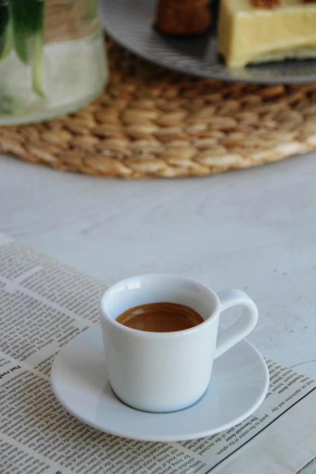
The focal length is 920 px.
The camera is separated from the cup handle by twenty inches.
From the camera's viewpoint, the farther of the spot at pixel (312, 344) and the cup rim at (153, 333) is the spot at pixel (312, 344).
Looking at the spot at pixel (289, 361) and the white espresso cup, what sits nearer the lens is the white espresso cup.
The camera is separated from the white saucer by eighteen inches.
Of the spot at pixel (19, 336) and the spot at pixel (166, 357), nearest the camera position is the spot at pixel (166, 357).
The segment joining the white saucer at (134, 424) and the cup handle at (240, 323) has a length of three inches.
